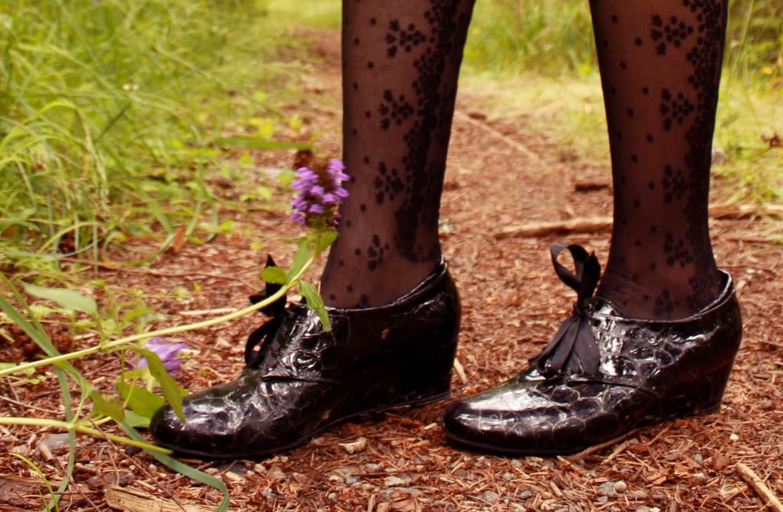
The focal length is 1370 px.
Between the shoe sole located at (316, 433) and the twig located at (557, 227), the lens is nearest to the shoe sole.
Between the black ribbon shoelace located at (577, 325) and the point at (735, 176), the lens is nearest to the black ribbon shoelace located at (577, 325).
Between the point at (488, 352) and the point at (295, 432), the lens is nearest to the point at (295, 432).
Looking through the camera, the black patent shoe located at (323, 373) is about 40 inches away.
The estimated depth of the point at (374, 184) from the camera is 41 inches.
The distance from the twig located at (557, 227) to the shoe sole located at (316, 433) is 27 inches.
